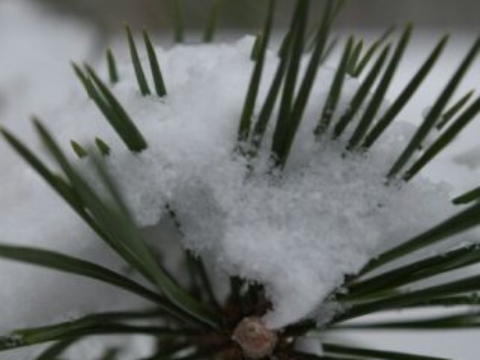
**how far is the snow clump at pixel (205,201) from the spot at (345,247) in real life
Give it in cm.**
About 2.4 cm.

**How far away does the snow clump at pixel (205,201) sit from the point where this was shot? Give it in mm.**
About 194 mm.

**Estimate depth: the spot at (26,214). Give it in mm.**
About 202 mm.

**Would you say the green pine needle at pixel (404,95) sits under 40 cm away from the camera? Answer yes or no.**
Yes.

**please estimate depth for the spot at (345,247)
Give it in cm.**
About 18.5 cm.

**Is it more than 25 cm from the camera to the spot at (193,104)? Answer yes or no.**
No.

